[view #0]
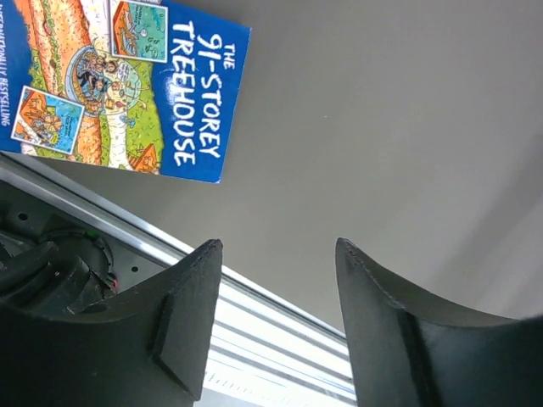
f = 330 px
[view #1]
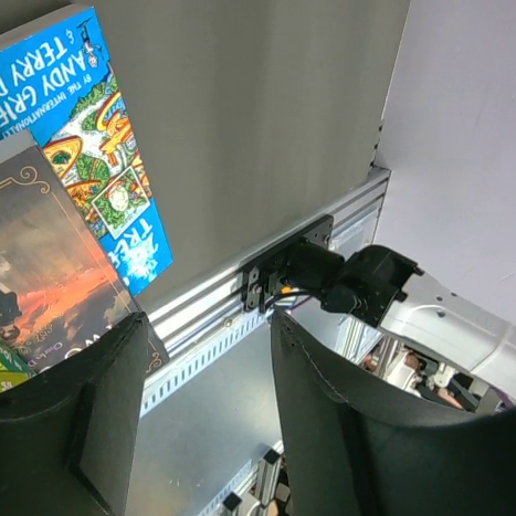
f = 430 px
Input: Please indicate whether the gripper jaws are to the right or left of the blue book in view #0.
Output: right
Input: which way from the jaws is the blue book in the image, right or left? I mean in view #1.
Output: left
